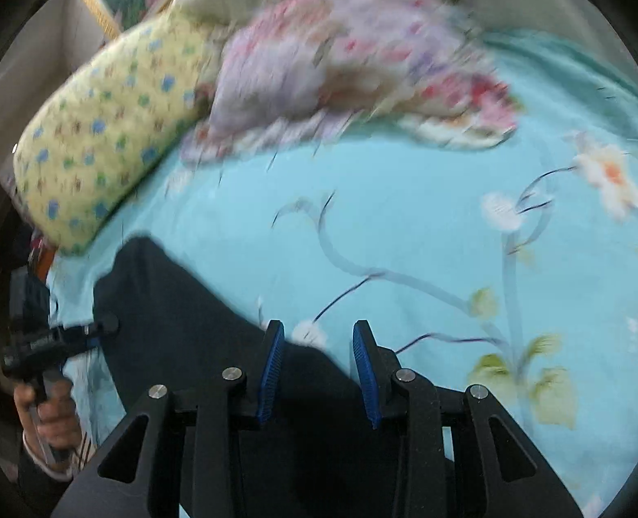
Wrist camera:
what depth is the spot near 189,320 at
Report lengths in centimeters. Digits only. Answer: 17.0
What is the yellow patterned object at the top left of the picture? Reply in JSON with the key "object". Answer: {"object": "pillow"}
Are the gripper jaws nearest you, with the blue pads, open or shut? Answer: Open
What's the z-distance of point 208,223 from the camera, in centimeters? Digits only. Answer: 25.2
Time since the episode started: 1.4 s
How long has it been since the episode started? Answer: It has been 1.4 seconds since the episode started.
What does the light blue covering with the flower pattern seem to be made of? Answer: It seems to be made of fabric.
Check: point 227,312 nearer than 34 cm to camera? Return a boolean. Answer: true
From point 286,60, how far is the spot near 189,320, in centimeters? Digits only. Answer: 29.5
